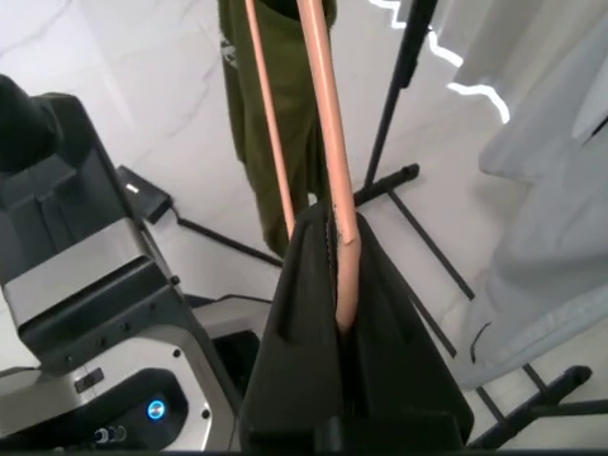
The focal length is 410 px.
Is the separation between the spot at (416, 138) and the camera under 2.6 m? Yes
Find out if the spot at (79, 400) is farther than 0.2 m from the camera Yes
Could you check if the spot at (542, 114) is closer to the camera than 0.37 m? No
